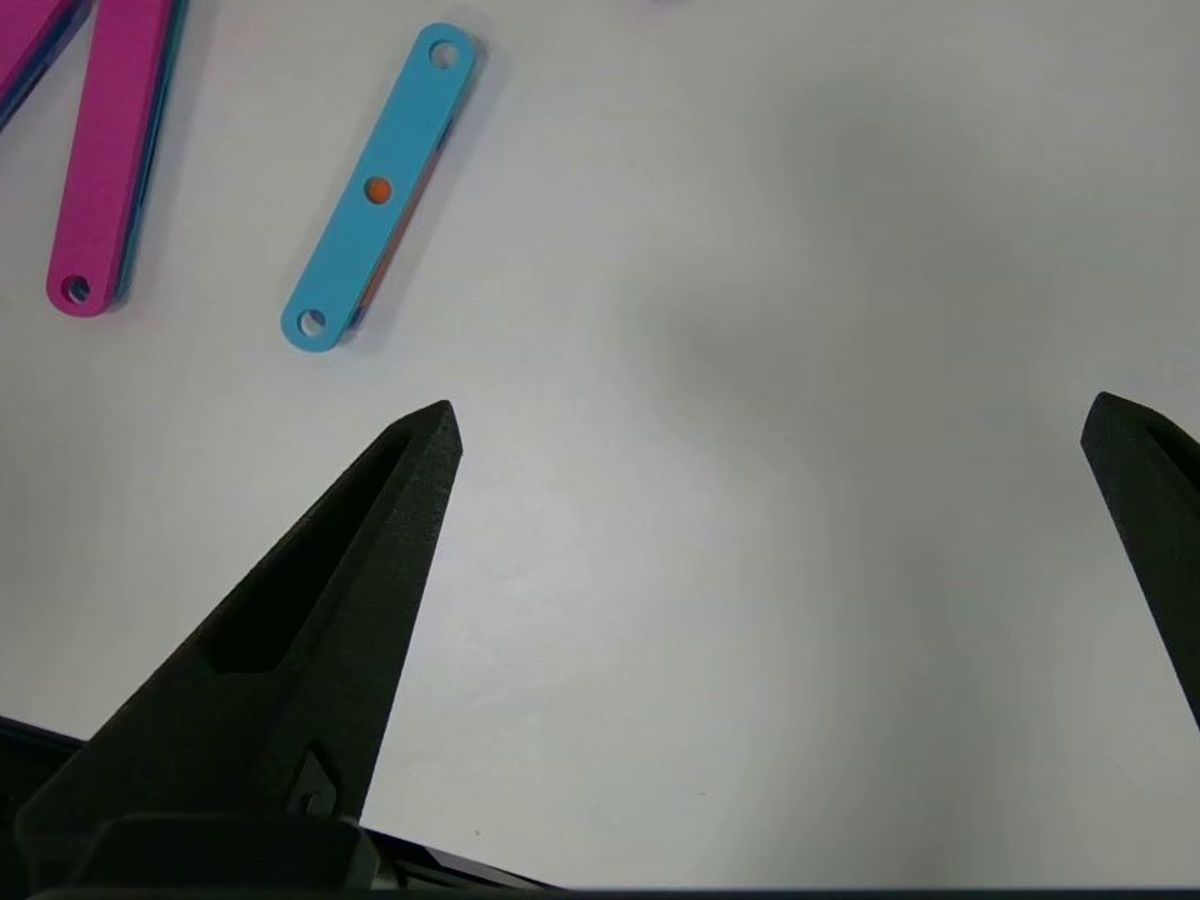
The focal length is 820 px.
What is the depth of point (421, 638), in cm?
30.1
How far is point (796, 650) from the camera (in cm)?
30.8
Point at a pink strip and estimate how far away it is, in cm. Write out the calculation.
Location: (106, 154)
Opposite edges: (72, 148), (143, 161)
Apparent size = √((143 − 72)² + (161 − 148)²) = 72 px
Actual size ≈ 2.3 cm
Depth = focal length × actual size ÷ apparent size = 820 × 2.3 ÷ 72 = 26.2 cm
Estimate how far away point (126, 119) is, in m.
0.267
